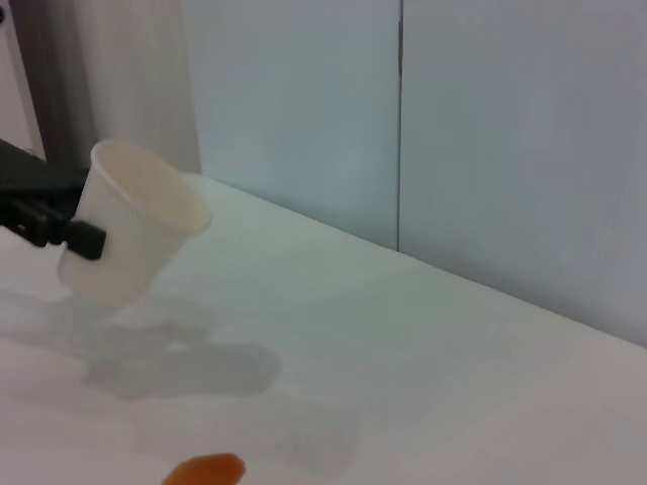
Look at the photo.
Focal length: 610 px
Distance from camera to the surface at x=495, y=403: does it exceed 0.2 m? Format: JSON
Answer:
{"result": true}
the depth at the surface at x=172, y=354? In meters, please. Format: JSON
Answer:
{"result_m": 0.465}
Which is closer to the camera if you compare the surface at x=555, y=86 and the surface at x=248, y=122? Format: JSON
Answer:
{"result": "surface at x=555, y=86"}
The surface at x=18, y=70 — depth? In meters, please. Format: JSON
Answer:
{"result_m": 1.460}
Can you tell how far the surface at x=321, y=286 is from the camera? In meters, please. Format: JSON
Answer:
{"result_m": 0.570}
